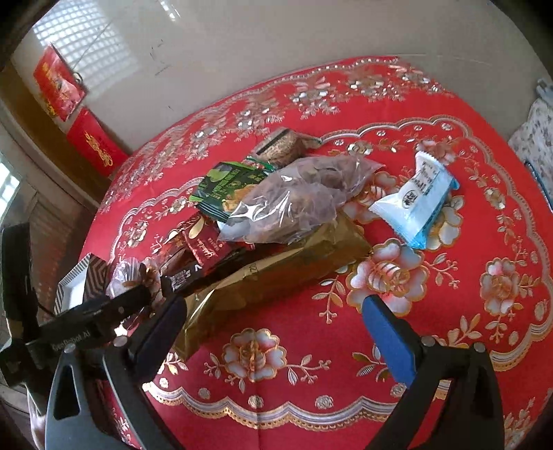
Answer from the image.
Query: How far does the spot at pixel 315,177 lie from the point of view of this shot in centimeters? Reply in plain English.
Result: The depth of the spot at pixel 315,177 is 15.3 cm.
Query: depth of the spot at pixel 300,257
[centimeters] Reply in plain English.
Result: The estimated depth of the spot at pixel 300,257 from the camera is 13.5 cm.
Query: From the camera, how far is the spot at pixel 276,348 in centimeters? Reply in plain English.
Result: The z-distance from the camera to the spot at pixel 276,348 is 13.7 cm.
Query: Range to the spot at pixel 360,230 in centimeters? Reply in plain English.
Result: Looking through the camera, the spot at pixel 360,230 is about 15.8 cm away.
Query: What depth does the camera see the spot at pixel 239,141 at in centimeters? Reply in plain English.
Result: The spot at pixel 239,141 has a depth from the camera of 28.9 cm.
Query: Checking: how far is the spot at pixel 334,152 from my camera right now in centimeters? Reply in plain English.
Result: The spot at pixel 334,152 sits 21.1 cm from the camera.
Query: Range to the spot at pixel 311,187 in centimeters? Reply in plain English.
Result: Relative to the camera, the spot at pixel 311,187 sits at a depth of 13.0 cm.
